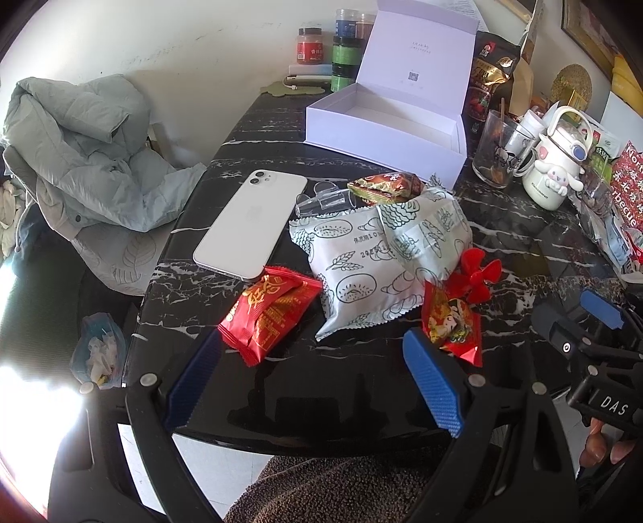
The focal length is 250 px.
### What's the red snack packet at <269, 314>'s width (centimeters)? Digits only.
4.3

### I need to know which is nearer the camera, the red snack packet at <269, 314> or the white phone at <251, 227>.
red snack packet

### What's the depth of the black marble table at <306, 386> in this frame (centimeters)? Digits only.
15.4

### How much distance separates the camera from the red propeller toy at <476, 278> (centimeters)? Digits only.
17.9

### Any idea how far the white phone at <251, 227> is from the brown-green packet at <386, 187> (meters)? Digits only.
0.131

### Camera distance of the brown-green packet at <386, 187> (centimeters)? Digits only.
21.3

